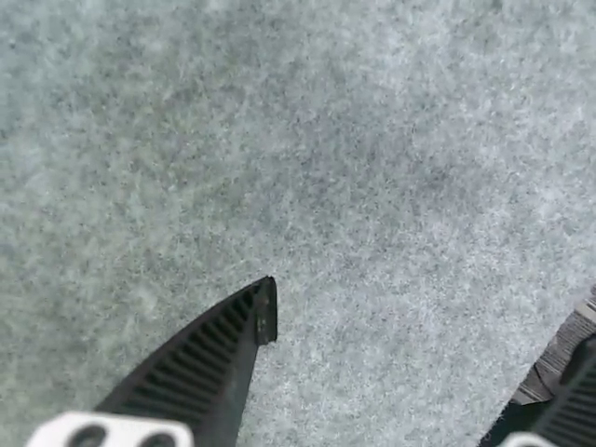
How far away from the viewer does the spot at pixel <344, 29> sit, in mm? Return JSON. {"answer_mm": 151}
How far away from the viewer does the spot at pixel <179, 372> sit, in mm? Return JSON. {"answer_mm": 89}
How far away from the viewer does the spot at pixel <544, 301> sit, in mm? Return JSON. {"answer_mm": 165}
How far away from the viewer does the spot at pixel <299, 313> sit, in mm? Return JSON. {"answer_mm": 158}
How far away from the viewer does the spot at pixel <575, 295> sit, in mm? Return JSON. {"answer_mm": 166}
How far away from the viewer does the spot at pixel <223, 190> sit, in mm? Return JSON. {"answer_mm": 151}
